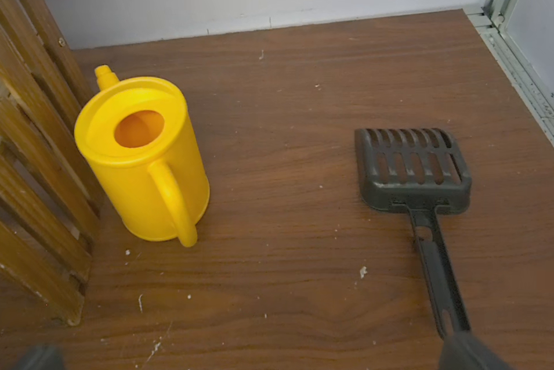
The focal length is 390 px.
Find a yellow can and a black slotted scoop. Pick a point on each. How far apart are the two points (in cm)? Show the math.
Yellow can: at (142, 154), depth ≈ 30.0 cm
Black slotted scoop: at (415, 166), depth ≈ 35.7 cm
Gap across the image ≈ 23.6 cm
Depth gap = 35.7 - 30.0 = 5.7 cm
Distance = √(gap across the image² + depth gap²) = √(23.6² + 5.7²) = 24.3 cm
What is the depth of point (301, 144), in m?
0.439
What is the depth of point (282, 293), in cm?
33.8
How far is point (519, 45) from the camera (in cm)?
56.3
